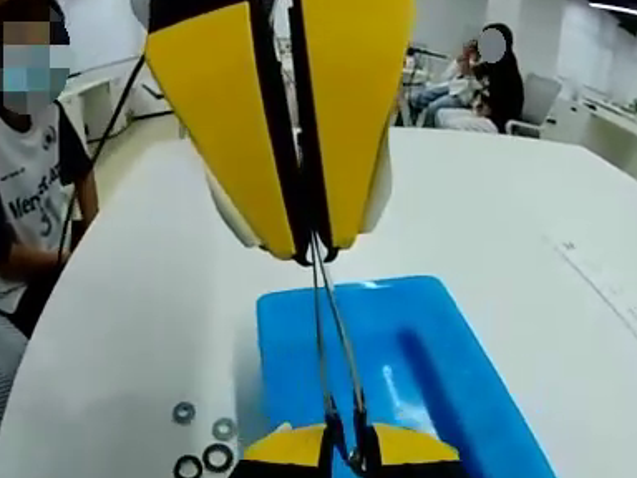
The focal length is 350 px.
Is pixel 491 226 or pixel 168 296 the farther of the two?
pixel 491 226

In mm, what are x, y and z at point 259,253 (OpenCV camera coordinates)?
(-58, 13, 343)

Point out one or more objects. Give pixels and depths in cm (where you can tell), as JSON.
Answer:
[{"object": "table", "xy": [120, 362], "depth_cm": 22.4}, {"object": "thin metal tweezers", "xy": [344, 336]}]

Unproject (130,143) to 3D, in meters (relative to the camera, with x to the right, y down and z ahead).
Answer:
(-1.991, -1.026, 3.232)

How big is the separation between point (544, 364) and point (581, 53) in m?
5.29

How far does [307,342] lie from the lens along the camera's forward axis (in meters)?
0.23

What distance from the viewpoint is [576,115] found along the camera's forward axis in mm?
2333

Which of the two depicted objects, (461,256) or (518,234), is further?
(518,234)

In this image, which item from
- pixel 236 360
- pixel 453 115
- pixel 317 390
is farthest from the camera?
pixel 453 115

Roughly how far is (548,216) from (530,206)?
0.03 m

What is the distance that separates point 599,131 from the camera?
2.23 m

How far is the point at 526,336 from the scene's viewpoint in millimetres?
245

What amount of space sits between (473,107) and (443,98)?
33.1cm

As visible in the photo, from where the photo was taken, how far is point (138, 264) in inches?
12.81

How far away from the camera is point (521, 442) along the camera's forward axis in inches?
4.95

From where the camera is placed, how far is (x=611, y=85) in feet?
11.45

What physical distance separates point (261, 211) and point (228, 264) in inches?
11.12

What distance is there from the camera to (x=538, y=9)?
9.468 feet
